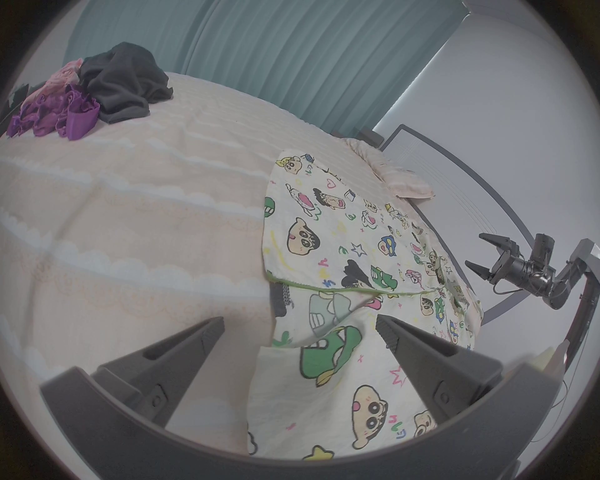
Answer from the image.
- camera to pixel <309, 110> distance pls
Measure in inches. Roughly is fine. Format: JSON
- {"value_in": 46}
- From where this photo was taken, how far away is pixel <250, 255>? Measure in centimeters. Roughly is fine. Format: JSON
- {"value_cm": 13}
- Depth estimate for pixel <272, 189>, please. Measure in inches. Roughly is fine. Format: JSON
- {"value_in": 8}
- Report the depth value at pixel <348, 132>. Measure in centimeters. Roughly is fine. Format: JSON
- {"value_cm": 143}
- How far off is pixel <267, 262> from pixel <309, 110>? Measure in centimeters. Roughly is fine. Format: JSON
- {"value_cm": 154}
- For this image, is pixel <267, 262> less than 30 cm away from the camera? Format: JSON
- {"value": true}
